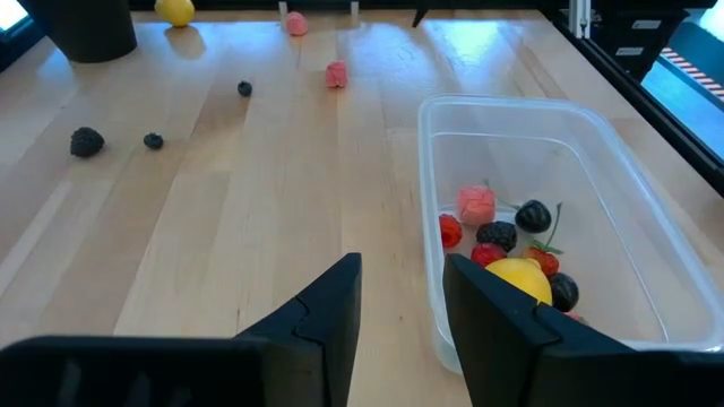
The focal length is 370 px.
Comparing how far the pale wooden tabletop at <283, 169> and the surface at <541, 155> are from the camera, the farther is the pale wooden tabletop at <283, 169>.
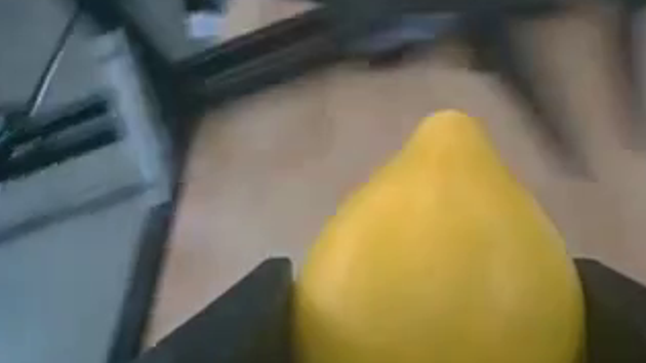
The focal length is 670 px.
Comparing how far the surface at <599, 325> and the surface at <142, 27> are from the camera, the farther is the surface at <142, 27>.
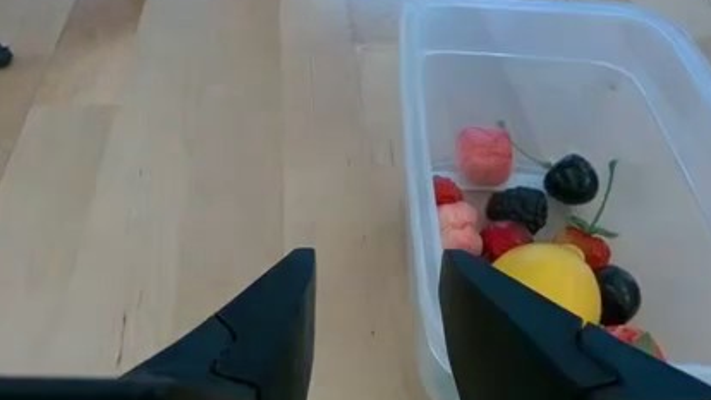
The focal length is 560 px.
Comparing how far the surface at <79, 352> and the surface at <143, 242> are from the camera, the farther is the surface at <143, 242>.
